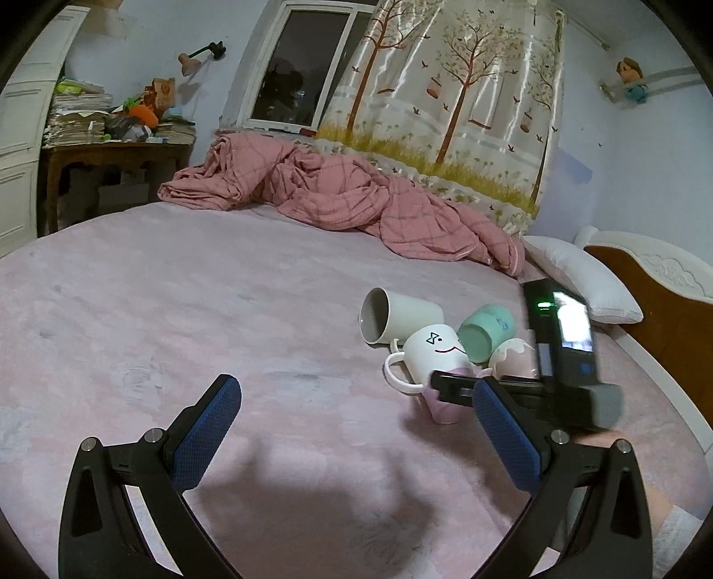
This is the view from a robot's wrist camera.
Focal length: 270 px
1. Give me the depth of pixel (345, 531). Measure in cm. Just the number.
14.2
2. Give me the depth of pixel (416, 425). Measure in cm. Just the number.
26.6
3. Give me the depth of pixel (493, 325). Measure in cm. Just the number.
40.5
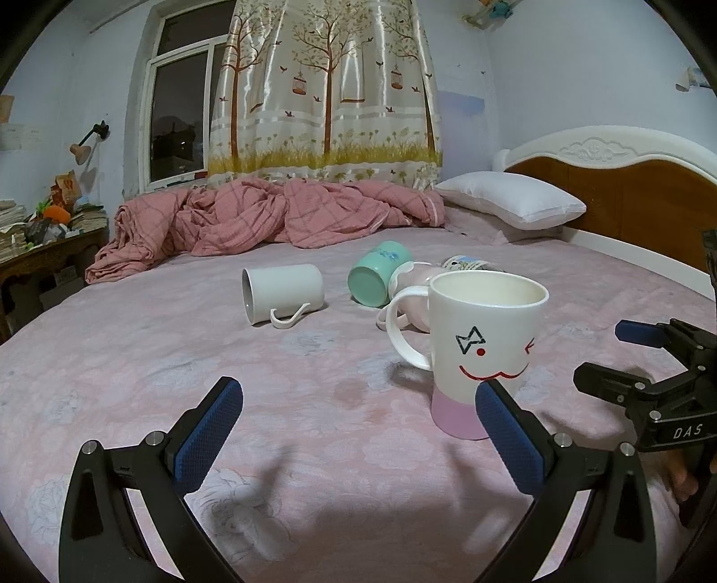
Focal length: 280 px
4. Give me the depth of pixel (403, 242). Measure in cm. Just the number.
87.9
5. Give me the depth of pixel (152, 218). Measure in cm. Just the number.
78.7
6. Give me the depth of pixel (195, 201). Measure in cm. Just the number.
93.3
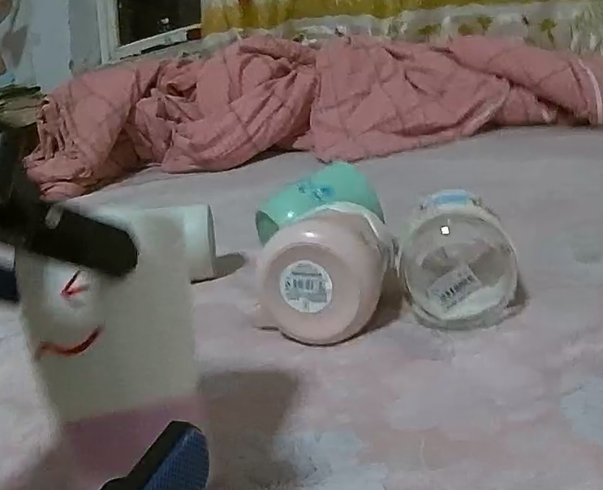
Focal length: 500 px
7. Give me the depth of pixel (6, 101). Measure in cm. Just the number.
153.2
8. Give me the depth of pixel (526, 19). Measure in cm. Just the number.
108.3
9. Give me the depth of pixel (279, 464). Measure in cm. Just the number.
20.9
